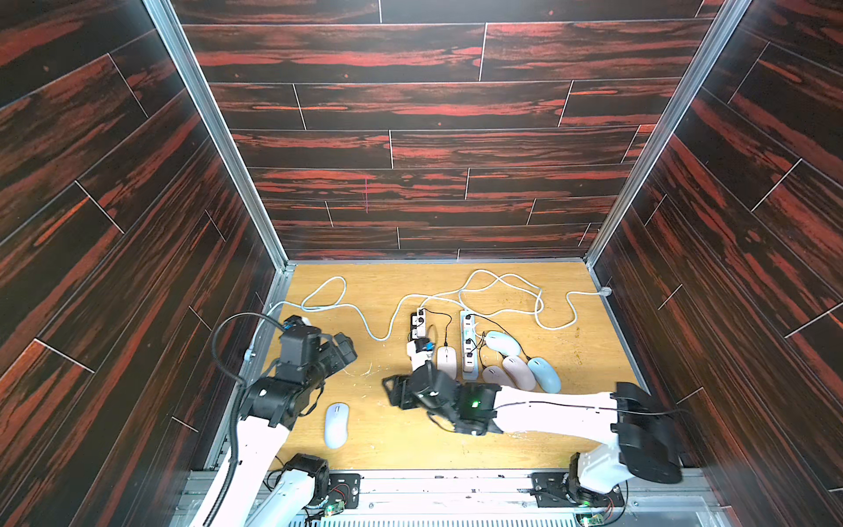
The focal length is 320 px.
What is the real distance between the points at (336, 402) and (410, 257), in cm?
60.4
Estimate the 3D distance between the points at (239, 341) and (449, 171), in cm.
81.9
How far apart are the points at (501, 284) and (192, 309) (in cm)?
92.8
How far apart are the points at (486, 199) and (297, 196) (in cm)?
60.6
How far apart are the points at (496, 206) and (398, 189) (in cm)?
32.9
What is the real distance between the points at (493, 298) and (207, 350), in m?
0.87
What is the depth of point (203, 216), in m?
0.83
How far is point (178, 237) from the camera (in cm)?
74.4
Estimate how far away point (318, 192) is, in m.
1.02
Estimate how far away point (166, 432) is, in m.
0.70
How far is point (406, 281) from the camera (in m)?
1.18
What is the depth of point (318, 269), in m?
1.22
